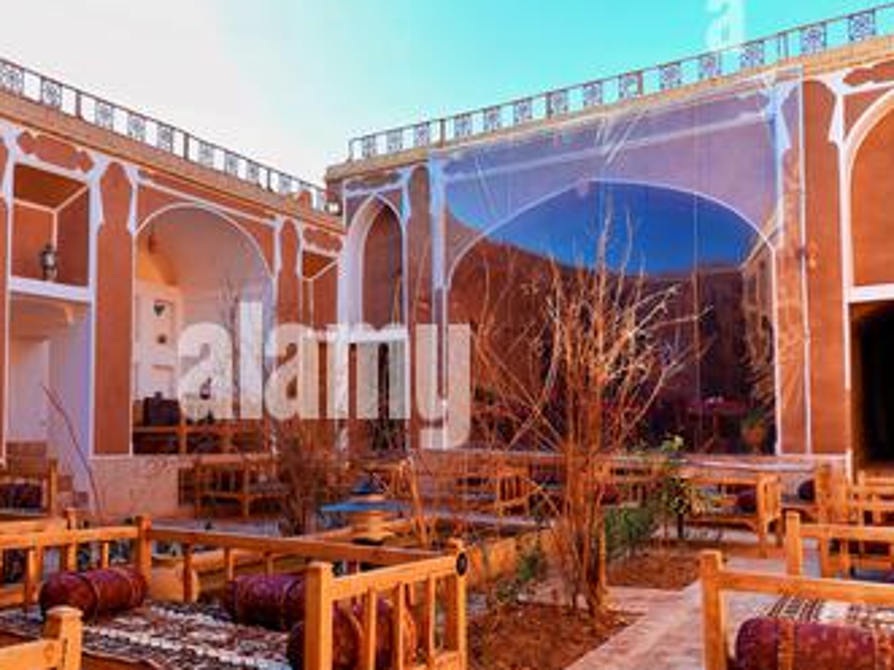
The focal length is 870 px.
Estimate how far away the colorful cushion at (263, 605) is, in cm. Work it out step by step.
Edges: (222, 601), (304, 601)
Physical size ≈ 32.8 cm
Size in the image = 304 - 222 = 82 px
Depth = focal length · physical size / size in the image = 870 · 32.8 / 82 = 348.0 cm
